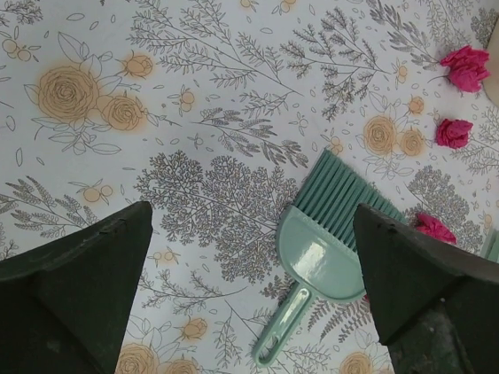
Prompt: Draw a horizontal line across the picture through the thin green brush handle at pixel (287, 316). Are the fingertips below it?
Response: no

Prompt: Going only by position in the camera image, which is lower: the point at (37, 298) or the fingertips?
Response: the point at (37, 298)

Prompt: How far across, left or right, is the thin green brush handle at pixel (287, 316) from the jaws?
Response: 0.032 meters right

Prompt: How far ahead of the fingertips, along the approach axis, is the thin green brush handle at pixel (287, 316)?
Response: approx. 0.016 meters

